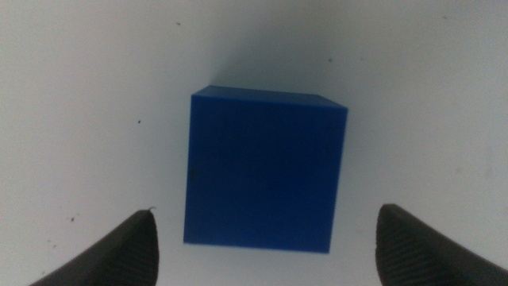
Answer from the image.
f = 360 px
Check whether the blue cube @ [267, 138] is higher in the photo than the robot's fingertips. Yes
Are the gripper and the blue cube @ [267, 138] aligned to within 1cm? No
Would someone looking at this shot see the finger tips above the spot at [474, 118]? No
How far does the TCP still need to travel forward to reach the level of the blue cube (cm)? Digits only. 1.3
